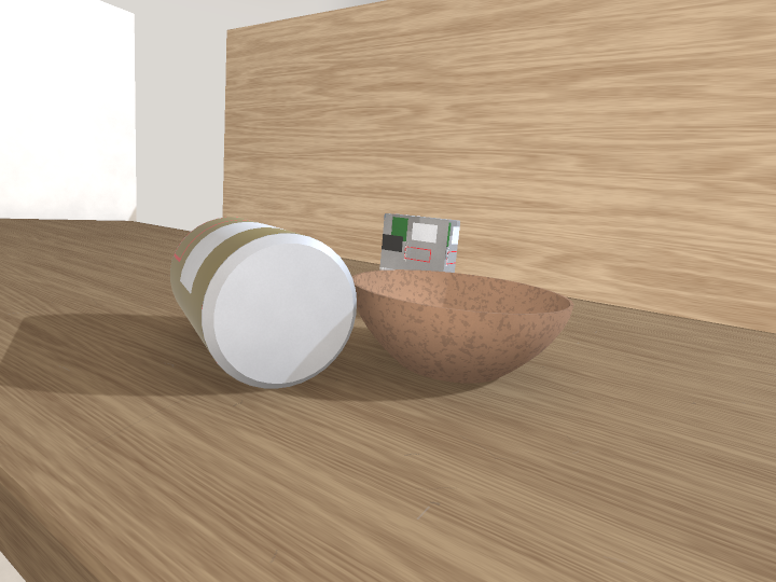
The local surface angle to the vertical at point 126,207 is 0°.
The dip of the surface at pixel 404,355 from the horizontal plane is 46°.
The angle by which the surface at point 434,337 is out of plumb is 27°.
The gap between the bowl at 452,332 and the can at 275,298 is 0.6 centimeters.
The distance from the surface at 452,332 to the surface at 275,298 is 8.2 centimeters.
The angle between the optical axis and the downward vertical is 79°.
